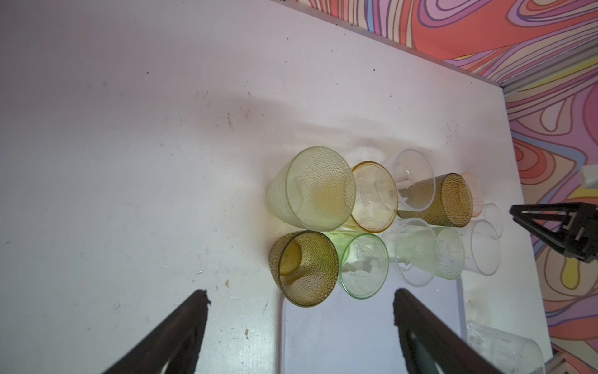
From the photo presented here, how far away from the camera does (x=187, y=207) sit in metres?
0.253

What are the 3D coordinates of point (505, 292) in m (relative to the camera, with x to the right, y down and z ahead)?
(0.491, 0.241, 0.496)

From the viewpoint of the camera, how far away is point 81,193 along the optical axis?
217 mm

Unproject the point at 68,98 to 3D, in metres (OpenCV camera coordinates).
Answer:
(-0.247, -0.085, 0.223)

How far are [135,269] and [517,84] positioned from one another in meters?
1.032

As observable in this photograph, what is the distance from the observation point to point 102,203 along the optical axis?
8.74 inches

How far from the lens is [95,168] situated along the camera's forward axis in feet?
0.734

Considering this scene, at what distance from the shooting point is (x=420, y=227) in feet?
0.996

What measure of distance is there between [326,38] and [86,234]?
1.416 feet

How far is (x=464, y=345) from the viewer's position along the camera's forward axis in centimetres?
6.4

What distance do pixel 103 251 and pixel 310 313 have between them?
0.257 metres

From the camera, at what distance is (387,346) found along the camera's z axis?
343 millimetres

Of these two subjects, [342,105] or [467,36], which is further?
[467,36]

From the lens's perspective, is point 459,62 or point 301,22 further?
point 459,62

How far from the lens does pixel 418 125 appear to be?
1.481ft

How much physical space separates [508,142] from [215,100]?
799 mm

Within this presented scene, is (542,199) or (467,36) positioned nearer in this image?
(467,36)
